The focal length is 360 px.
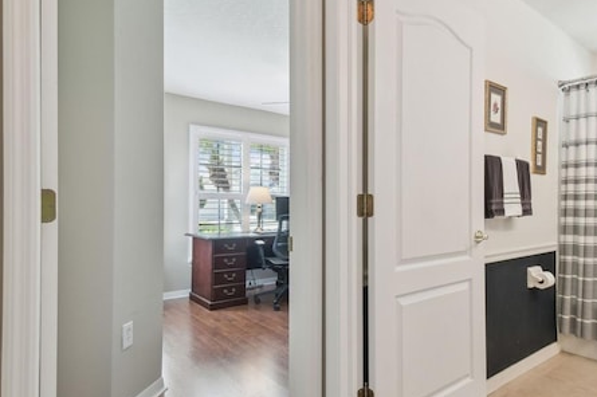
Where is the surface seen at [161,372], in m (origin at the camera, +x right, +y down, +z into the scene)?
(-0.83, 1.08, 2.31)

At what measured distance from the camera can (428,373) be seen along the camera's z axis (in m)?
1.46

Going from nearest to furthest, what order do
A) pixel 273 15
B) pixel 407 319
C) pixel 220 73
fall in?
pixel 407 319
pixel 273 15
pixel 220 73

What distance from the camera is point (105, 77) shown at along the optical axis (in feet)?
6.19

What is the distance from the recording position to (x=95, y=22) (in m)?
1.86

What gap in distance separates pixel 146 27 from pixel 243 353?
226 cm

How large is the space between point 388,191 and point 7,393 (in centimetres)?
119

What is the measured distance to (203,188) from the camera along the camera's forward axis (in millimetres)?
4921

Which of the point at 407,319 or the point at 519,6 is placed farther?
the point at 519,6

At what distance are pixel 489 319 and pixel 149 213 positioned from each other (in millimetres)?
2076

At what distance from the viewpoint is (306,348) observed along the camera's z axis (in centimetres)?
132

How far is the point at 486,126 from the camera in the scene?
2.02 meters

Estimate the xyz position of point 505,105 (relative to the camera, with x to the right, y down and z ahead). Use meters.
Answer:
(1.28, -0.57, 2.13)

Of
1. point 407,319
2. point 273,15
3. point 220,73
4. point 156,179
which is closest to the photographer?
point 407,319

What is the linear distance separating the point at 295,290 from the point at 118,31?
5.14 ft

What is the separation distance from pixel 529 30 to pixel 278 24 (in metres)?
1.78

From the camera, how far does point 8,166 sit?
85cm

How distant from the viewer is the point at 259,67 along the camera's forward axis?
372 centimetres

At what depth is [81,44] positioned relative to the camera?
1.82 m

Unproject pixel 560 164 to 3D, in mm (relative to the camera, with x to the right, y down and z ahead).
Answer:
(1992, -260, 2564)

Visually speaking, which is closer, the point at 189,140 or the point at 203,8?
the point at 203,8

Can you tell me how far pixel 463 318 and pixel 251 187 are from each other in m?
3.99

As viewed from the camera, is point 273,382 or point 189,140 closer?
point 273,382
